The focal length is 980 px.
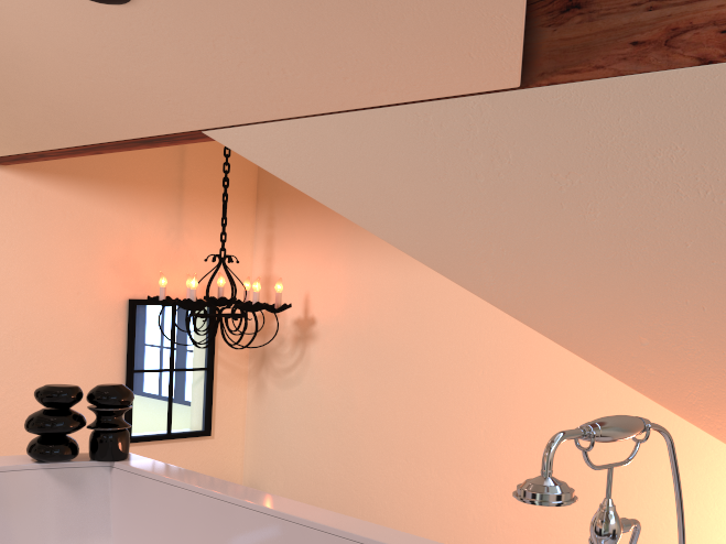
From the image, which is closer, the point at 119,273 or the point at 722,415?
the point at 722,415

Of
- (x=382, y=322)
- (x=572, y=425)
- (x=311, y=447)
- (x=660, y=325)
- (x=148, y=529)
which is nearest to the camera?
(x=660, y=325)

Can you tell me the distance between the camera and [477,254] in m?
2.30

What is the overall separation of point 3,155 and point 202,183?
108 cm

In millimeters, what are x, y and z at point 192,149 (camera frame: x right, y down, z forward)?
(-766, -548, 4492)

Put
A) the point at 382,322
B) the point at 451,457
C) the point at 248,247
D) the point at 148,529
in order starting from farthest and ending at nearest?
the point at 248,247, the point at 382,322, the point at 451,457, the point at 148,529

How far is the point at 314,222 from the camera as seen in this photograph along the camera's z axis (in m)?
4.42

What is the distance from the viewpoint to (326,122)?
2.36m

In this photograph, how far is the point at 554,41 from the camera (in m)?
1.89

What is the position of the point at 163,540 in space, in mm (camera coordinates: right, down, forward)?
(-500, 672, 2421)

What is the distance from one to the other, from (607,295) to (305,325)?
2453 millimetres

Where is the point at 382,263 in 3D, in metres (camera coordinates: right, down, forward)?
(0.08, -0.03, 4.09)

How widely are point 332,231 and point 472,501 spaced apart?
135 cm

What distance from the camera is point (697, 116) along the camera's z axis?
1.72 meters

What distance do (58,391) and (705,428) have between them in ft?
5.27

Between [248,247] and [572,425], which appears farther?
[248,247]

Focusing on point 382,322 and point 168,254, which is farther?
point 168,254

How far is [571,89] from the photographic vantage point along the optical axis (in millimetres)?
1860

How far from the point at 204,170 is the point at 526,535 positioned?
220 centimetres

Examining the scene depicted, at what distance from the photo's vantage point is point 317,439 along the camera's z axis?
4344 mm

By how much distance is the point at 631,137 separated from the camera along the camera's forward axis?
183cm

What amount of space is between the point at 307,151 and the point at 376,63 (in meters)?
0.45

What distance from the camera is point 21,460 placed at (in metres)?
2.56
